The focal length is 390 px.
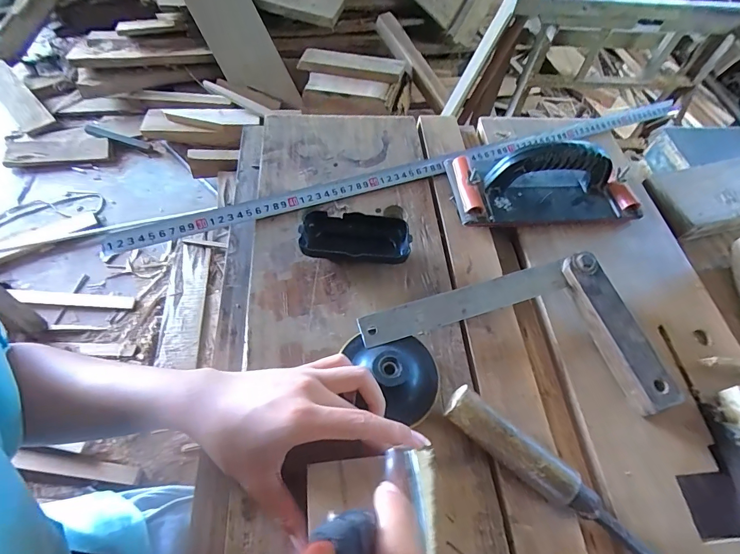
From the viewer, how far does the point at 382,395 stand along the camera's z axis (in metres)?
0.31

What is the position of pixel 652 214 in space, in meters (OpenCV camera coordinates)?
(0.344, -0.076, 0.481)

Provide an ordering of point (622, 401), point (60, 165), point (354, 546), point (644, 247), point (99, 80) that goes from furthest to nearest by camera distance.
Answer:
1. point (99, 80)
2. point (60, 165)
3. point (644, 247)
4. point (622, 401)
5. point (354, 546)

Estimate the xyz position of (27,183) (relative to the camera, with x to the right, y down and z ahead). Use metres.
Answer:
(-1.531, -0.420, 1.764)

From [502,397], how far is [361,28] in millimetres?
2225

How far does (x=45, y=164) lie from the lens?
182.5cm

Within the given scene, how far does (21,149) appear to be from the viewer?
6.080 ft

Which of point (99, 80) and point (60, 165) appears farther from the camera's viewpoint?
point (99, 80)

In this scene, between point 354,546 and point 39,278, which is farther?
point 39,278

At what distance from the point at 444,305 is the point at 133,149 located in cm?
206.3

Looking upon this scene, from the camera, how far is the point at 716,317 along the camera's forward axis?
1.351 feet

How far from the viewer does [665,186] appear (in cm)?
52.3

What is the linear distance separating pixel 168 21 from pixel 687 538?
8.701 ft

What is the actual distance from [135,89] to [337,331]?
7.569 ft

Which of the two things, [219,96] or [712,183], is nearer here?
[712,183]

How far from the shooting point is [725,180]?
531mm

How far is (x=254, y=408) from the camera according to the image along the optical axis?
0.27m

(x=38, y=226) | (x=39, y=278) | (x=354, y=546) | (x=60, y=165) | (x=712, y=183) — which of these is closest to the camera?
(x=354, y=546)

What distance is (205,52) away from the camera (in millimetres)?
2023

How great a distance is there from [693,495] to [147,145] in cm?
221.5

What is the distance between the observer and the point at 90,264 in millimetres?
1473

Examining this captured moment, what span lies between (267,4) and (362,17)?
20.80 inches

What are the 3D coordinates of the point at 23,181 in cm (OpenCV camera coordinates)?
(-154.5, -42.7, 176.3)
